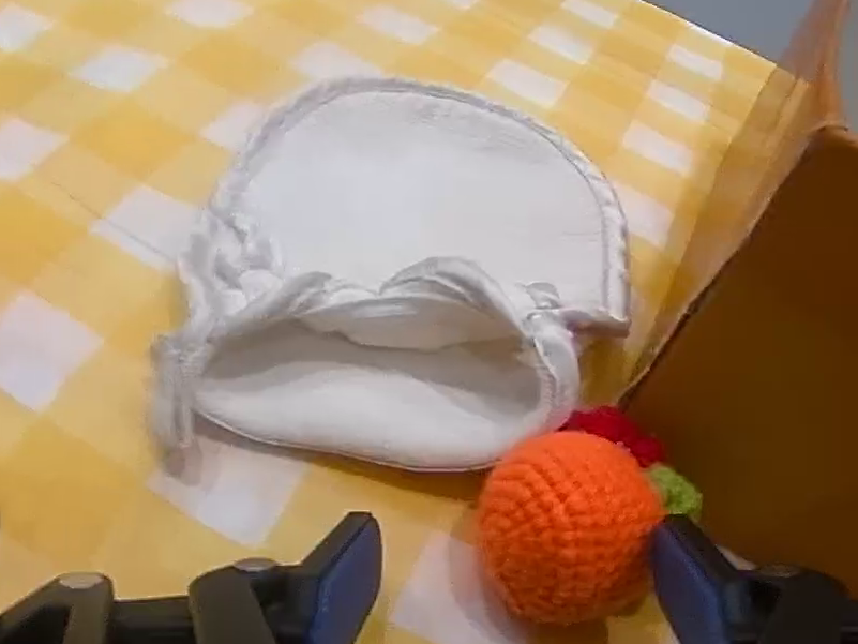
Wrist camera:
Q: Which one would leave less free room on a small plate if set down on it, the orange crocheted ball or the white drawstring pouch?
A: the white drawstring pouch
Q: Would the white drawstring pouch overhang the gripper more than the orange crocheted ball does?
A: yes
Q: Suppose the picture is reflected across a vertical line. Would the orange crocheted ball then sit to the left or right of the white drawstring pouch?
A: left
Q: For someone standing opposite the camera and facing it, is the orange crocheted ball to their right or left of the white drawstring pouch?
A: left
